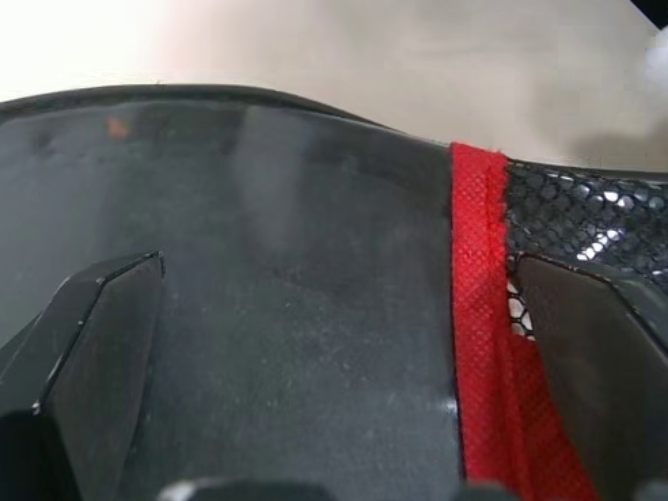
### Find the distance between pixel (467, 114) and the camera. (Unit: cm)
Roughly 18.6 centimetres from the viewpoint.

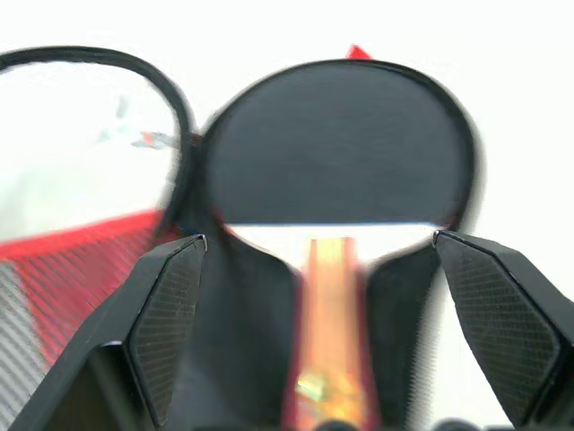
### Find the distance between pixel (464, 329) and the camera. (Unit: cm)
Roughly 8.9 centimetres from the viewpoint.

